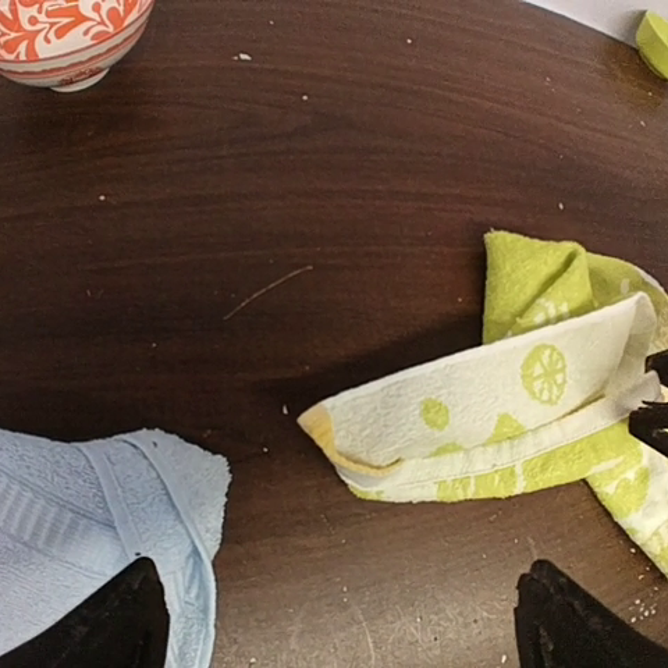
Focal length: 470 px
If a person nudged the orange-patterned bowl located at 61,45 into line with the gripper, toward which side of the image would they nudge it?
A) left
B) right
B
Would carrying the pale blue towel located at 6,528 to the orange-patterned bowl located at 61,45 move it farther from the camera or closer to the camera?
A) farther
B) closer
A
Is the orange-patterned bowl located at 61,45 down or up from the pale blue towel located at 6,528 as it appears in the image?
A) down
B) up
B
